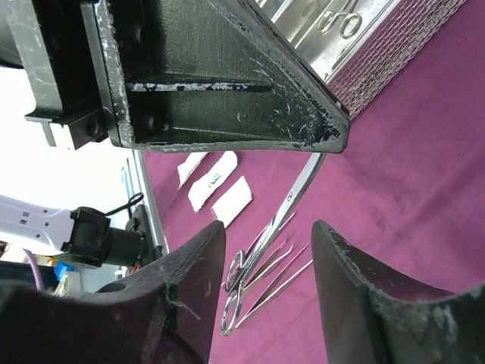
<question>Relative to the hand, does the cloth located at x=450, y=191 fall on the left or right?</question>
<answer>right</answer>
<question>How far does the hand need to go straight ahead to be even with the cloth located at x=450, y=191, in cm?</question>
<answer>7.5 centimeters</answer>
